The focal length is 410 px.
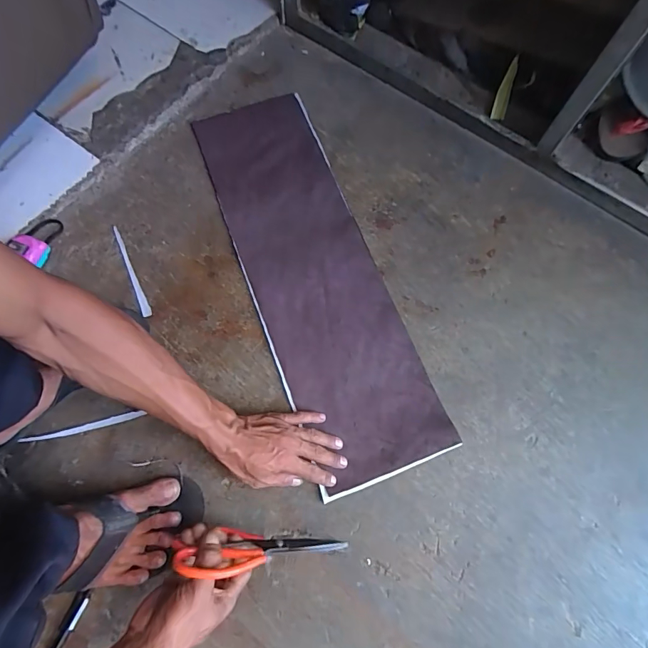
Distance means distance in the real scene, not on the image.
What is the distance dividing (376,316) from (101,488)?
45.7 cm

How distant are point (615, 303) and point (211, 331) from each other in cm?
65.4

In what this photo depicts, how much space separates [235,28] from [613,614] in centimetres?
114.1

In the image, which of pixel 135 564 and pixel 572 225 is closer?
pixel 135 564

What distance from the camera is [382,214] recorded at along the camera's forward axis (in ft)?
2.303

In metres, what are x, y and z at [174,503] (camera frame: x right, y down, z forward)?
(-0.197, 0.237, 0.535)

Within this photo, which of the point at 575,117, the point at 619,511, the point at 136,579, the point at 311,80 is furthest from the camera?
the point at 311,80

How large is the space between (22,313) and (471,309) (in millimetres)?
582

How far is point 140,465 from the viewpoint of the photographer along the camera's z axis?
56.0cm

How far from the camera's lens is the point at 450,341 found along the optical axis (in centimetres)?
63.6

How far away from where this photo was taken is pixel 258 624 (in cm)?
50.3

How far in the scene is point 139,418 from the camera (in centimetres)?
58.2

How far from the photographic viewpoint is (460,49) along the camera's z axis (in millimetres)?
750

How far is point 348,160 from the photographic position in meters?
0.724

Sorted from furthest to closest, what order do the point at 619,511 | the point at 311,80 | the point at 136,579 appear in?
the point at 311,80 > the point at 619,511 > the point at 136,579

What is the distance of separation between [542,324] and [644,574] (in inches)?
14.06

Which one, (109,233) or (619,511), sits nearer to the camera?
(619,511)

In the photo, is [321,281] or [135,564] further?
[321,281]

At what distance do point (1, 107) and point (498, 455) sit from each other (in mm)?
842

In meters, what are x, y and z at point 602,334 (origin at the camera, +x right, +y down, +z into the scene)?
(0.442, 0.017, 0.644)

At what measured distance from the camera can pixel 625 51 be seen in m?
0.545

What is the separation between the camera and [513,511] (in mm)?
563

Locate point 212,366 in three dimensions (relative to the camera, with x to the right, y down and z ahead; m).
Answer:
(-0.167, 0.064, 0.610)
